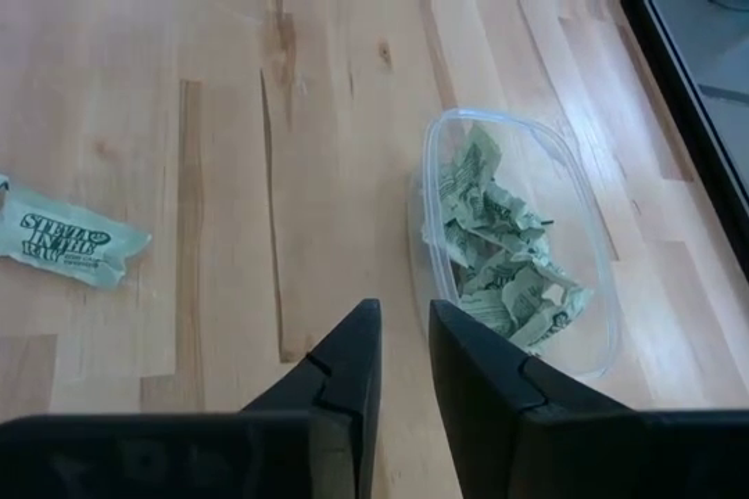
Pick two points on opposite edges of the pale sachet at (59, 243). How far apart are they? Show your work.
True size: about 3.0 cm
Opposite edges: (50, 270), (73, 205)
Size in pixels = sqrt((73 - 50)^2 + (270 - 205)^2) = 69 px
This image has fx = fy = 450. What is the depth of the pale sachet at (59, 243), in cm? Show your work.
Distance from the camera = focal length * true size / size in pixels = 450 * 3.0 / 69 = 19.6 cm
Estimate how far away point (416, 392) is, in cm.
22.0
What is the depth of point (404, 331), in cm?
23.1
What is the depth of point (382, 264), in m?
0.241
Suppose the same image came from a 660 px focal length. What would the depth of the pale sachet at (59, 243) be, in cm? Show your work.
Distance from the camera = focal length * true size / size in pixels = 660 * 3.0 / 69 = 28.7 cm
